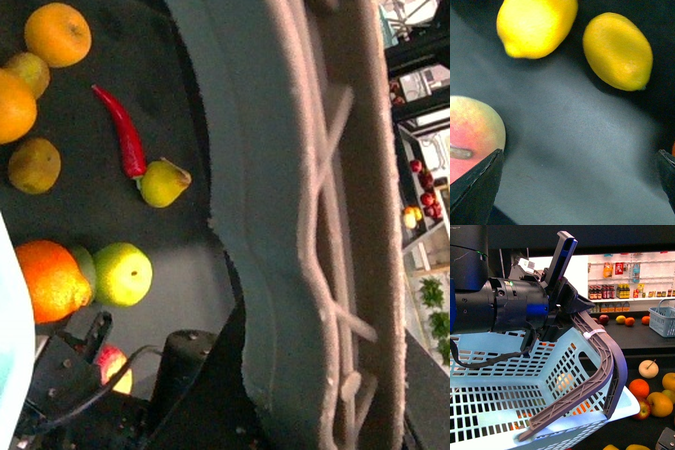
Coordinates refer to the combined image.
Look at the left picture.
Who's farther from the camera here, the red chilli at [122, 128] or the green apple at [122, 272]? Probably the red chilli.
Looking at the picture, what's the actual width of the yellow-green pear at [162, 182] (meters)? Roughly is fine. It's about 0.07 metres across.
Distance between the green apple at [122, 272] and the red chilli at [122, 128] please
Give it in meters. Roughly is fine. Around 0.24 metres.
